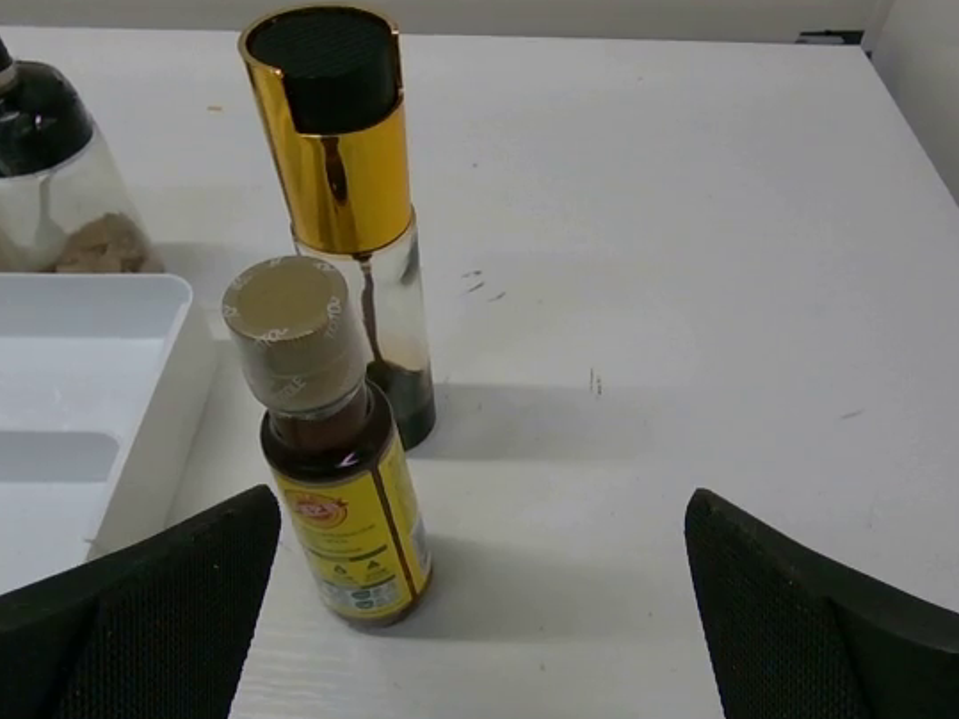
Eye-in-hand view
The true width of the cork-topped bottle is 3.3 cm.
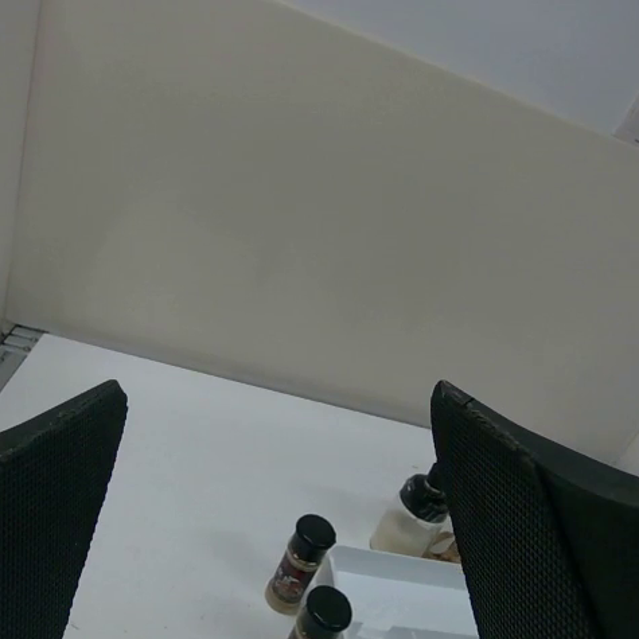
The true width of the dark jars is 3.6 cm.
